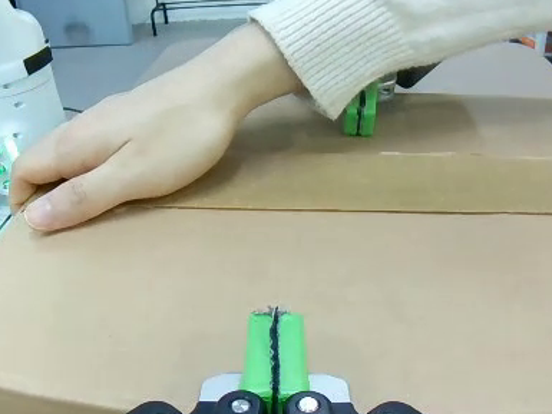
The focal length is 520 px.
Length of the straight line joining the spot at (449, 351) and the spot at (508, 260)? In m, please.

0.06 m

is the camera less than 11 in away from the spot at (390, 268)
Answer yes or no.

yes

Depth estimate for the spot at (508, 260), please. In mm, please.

200 mm

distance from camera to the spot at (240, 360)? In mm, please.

168 mm

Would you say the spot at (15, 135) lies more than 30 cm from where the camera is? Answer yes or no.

yes

